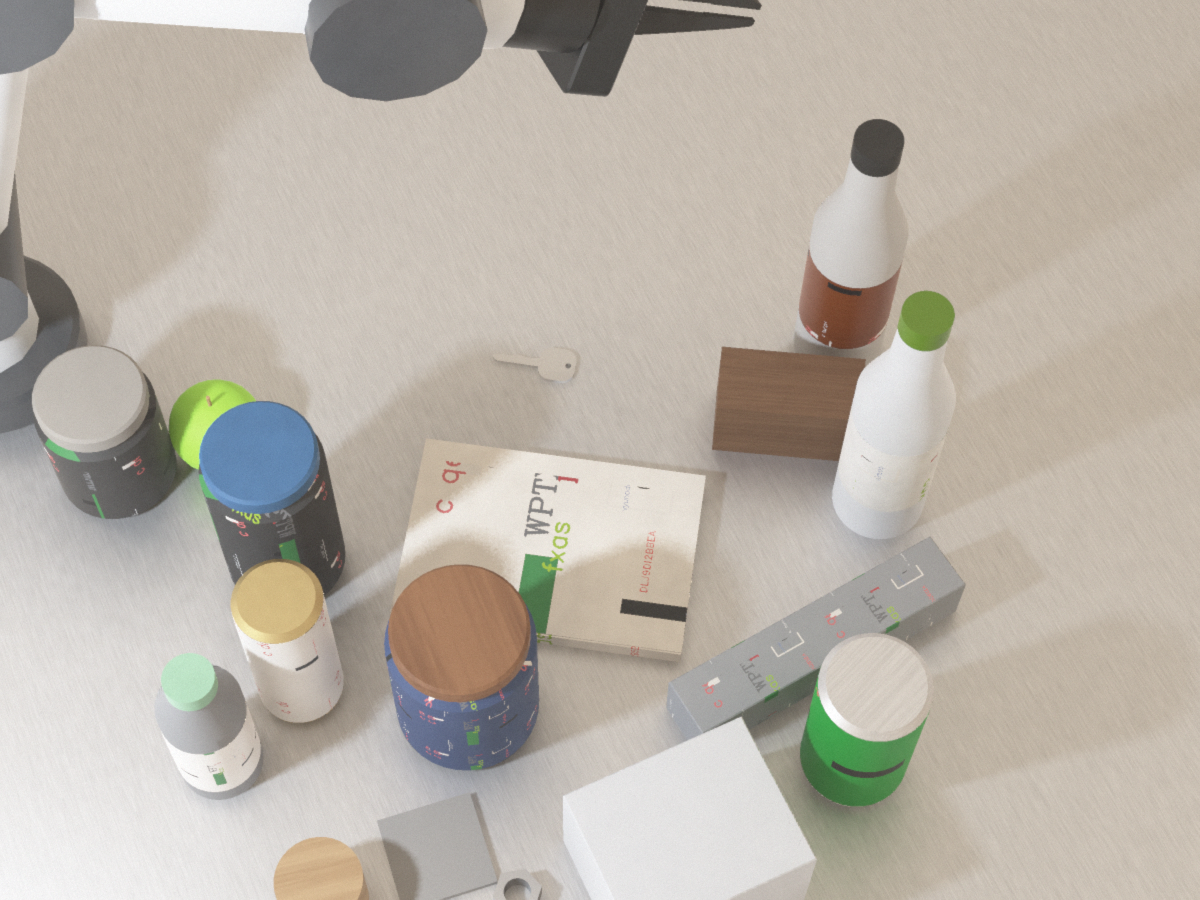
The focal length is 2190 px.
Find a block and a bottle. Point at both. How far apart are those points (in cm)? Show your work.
Block: at (784, 403), depth ≈ 140.3 cm
Bottle: at (898, 424), depth ≈ 129.4 cm
Offset across the image ≈ 6.0 cm
Depth offset = 140.3 − 129.4 = 10.9 cm
Distance = √(offset across the image² + depth offset²) = √(6.0² + 10.9²) = 12.4 cm
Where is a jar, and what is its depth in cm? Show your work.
Location: (271, 491)
Edge pixels: (211, 515), (332, 489)
Apparent span = √((332 − 211)² + (515 − 489)²) = 124 px
True span ≈ 7.2 cm
Distance = focal length × true span ÷ apparent span = 2190 × 7.2 ÷ 124 = 127.2 cm
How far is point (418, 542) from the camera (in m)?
1.40
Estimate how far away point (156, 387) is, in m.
1.47
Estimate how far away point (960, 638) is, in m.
1.39
